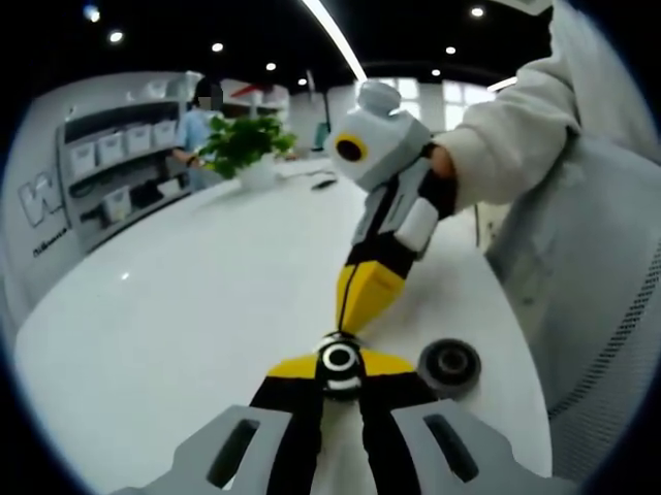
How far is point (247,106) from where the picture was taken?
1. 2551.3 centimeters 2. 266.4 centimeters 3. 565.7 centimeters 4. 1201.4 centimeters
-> 2. 266.4 centimeters
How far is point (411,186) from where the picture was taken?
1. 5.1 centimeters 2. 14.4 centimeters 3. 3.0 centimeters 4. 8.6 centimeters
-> 2. 14.4 centimeters
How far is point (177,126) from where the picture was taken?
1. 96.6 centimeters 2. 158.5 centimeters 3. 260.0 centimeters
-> 2. 158.5 centimeters
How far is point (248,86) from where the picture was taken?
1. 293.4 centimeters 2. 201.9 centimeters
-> 1. 293.4 centimeters
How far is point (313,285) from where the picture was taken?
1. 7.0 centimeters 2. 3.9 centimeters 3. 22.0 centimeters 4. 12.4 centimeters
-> 3. 22.0 centimeters
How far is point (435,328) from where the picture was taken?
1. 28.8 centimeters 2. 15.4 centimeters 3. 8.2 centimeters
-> 2. 15.4 centimeters
